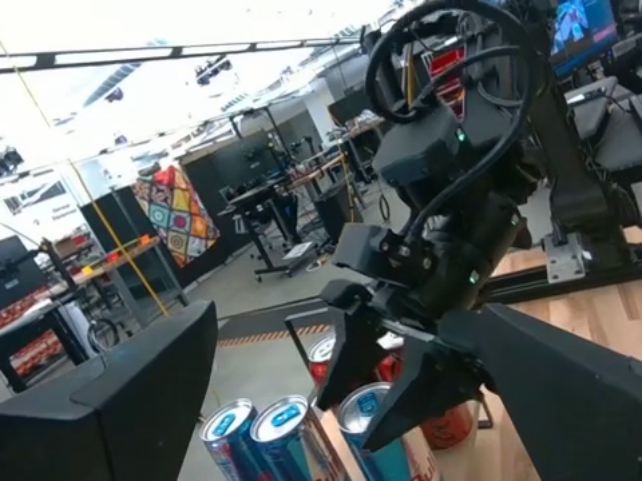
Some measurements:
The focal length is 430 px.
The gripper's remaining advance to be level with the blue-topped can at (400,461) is 13 cm.
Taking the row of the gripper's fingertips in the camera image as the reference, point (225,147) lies above it.
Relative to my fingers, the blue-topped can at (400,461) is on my right.
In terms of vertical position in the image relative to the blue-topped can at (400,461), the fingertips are further up.
